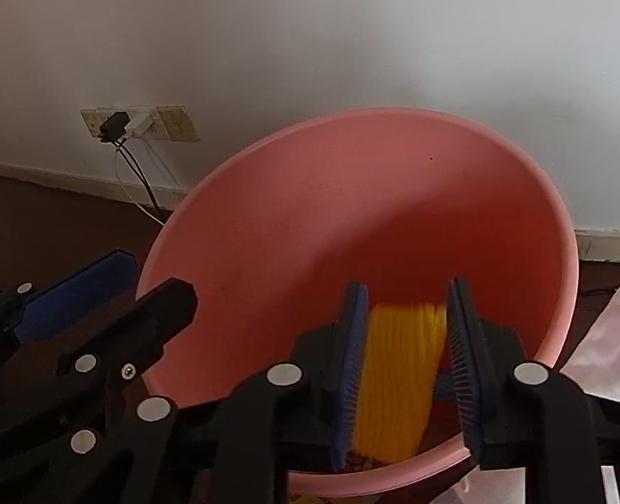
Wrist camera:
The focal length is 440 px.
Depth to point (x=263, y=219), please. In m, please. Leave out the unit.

0.303

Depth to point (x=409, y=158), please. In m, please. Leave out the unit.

0.274

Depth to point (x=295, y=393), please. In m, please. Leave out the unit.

0.083

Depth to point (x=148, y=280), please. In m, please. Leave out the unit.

0.233

